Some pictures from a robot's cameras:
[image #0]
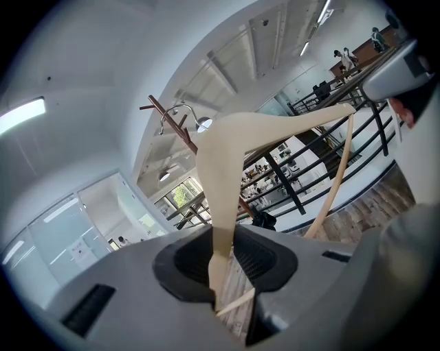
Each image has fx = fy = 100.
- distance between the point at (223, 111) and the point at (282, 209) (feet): 19.9
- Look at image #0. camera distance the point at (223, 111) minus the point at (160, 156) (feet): 2.4
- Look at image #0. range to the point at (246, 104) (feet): 16.8
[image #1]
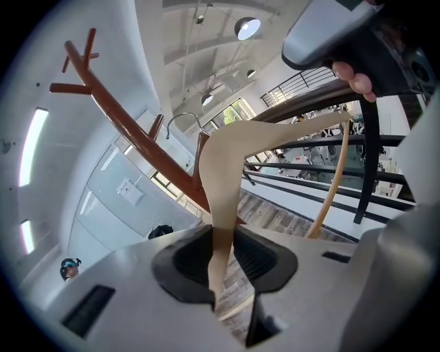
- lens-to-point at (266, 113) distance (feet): 1.7
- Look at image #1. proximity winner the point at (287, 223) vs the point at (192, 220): point at (287, 223)
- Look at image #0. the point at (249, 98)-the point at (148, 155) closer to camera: point at (148, 155)
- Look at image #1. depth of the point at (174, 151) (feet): 14.0
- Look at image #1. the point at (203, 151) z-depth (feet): 0.3
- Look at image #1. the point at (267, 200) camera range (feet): 4.6
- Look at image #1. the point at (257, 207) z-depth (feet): 4.7
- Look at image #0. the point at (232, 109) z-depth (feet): 17.7
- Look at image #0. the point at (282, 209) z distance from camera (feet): 3.9
